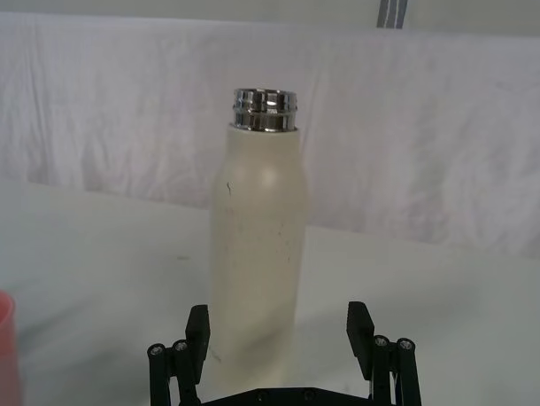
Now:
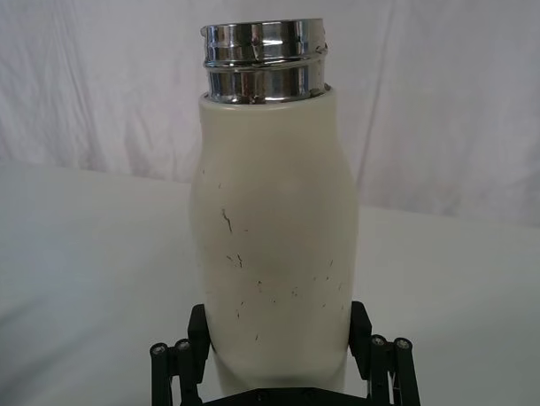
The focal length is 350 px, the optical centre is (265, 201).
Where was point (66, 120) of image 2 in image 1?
[21, 136]
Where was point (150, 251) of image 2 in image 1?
[116, 250]
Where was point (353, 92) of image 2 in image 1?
hidden
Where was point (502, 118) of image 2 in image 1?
[391, 162]
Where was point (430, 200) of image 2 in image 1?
[343, 221]
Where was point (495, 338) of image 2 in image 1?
[379, 304]
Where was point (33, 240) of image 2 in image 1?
out of view
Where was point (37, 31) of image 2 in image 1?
[4, 53]
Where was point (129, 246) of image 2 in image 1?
[97, 247]
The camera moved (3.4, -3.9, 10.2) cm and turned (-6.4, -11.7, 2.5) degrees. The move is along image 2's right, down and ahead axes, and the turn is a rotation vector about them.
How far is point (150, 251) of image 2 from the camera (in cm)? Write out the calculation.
Match in image 1: (116, 250)
Lens distortion: small
Without the rotation = (116, 250) rotated by (6.4, 11.7, -2.5) degrees = (197, 213)
Shift in x = 197 - 150 = 47 px
Pixels from centre = 197 - 265 = -68 px
Depth = (focal length * move right - pixels from centre * move ahead) / shift = (350 * 3.4 - (-68) * 10.2) / 47 = (1190 - (-693.6)) / 47 = 1883.6 / 47 = 40.1 cm
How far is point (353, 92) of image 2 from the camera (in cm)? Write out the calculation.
Match in image 1: hidden, so can't triangulate
Depth: about 45.6 cm
